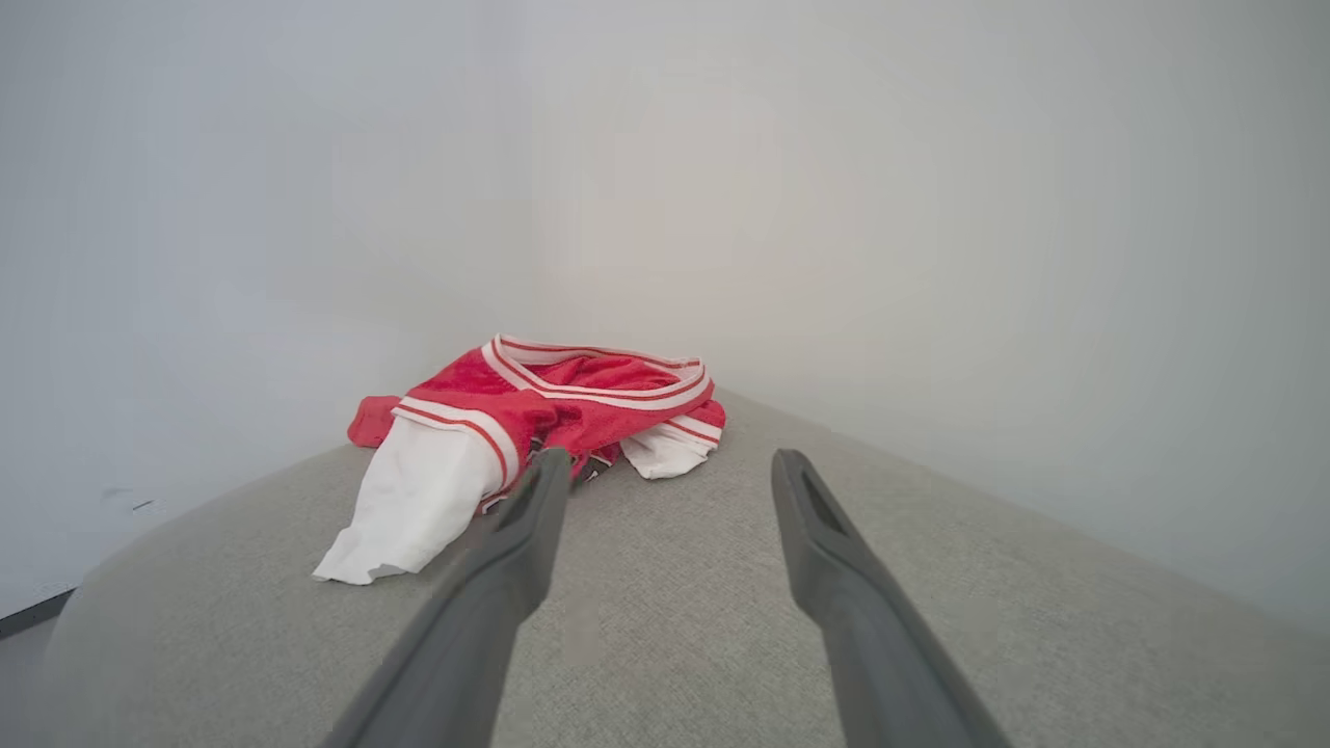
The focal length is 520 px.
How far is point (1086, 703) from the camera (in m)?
0.214
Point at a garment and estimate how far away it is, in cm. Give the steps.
Location: (593, 401)
Edge pixels: (361, 489), (701, 363)
Apparent size = √((701 - 361)² + (489 - 363)²) = 363 px
Real size ≈ 24.8 cm
Depth = focal length × real size / apparent size = 520 × 24.8 / 363 = 35.5 cm
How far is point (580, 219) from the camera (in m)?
0.825
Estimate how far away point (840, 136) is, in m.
0.517
